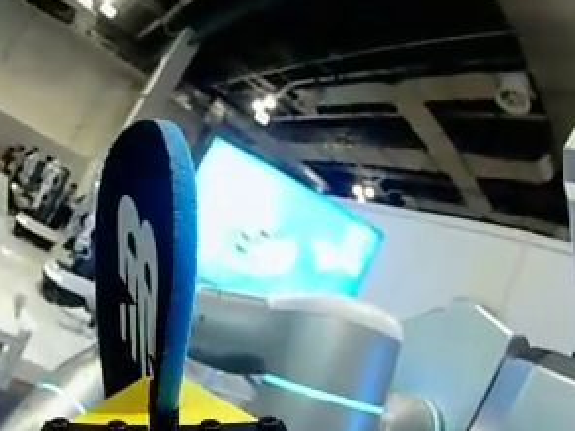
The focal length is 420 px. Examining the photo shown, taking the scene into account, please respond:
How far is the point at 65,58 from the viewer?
6.84 metres

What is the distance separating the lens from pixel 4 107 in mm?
6244

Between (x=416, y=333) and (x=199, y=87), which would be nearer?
(x=416, y=333)

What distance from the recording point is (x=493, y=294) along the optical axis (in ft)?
7.95

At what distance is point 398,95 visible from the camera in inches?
248.24

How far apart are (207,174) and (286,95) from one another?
5.98 metres

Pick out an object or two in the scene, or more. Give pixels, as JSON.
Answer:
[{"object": "insole", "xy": [144, 250]}]

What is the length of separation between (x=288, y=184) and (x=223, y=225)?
379mm

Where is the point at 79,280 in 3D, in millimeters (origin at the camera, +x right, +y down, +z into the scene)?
(-1961, 636, 3593)

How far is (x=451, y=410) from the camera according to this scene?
498 mm

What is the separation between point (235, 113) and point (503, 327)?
824.7 centimetres

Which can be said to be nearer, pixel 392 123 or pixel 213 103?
pixel 392 123

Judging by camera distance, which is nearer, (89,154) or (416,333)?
(416,333)

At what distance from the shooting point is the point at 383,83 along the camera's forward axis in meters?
6.28

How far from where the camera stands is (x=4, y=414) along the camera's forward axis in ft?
2.23

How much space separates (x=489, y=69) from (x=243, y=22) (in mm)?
3959

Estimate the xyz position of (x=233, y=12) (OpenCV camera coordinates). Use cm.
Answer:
(-72.1, -333.4, 627.6)

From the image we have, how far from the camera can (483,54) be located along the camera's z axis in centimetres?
487.1
